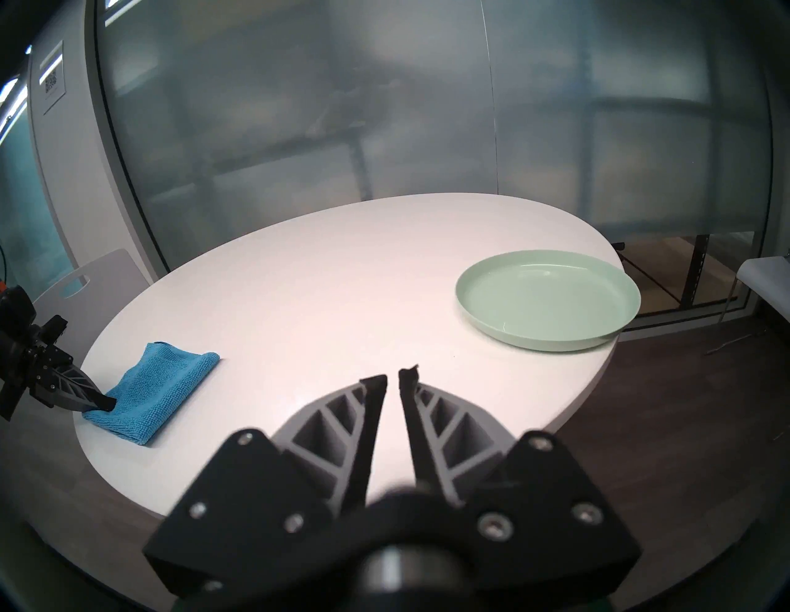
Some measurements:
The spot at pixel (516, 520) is 12.4 cm above the work surface.
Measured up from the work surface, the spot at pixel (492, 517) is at 12.4 cm.
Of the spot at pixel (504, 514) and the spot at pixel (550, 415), the spot at pixel (504, 514) is higher.
